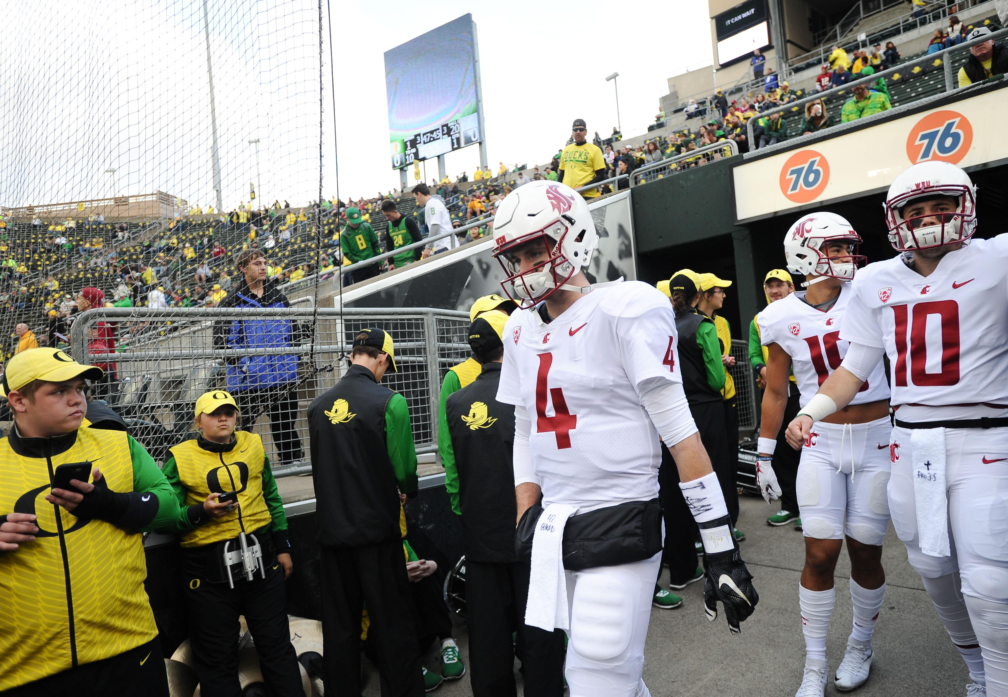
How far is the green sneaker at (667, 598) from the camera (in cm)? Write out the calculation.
Opposite edges: (653, 595), (681, 605)
Physical span across the view ≈ 20.5 cm
Span in the image = sqrt((681 - 653)^2 + (605 - 595)^2) = 30 px
Focal length ≈ 680 px
Depth = focal length * physical span / span in the image = 680 * 20.5 / 30 = 464.7 cm
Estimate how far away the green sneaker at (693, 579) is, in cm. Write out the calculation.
Opposite edges: (670, 588), (703, 568)
Physical span across the view ≈ 28.9 cm
Span in the image = sqrt((703 - 670)^2 + (588 - 568)^2) = 39 px
Depth = focal length * physical span / span in the image = 680 * 28.9 / 39 = 503.9 cm
